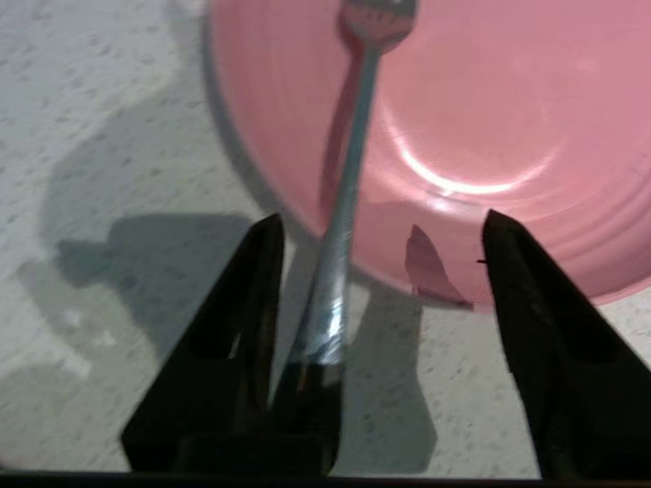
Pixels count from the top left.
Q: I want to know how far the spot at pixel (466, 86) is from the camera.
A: 15.0 cm.
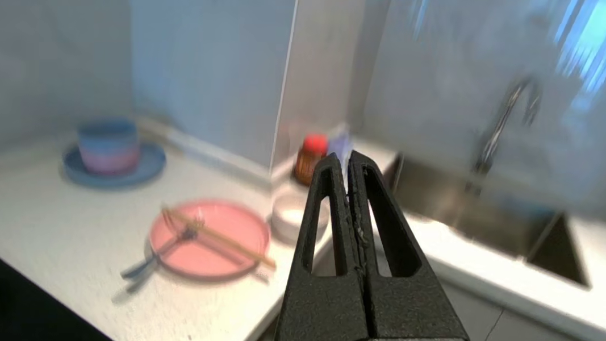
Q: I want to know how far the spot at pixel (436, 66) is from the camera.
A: 121.2 cm.
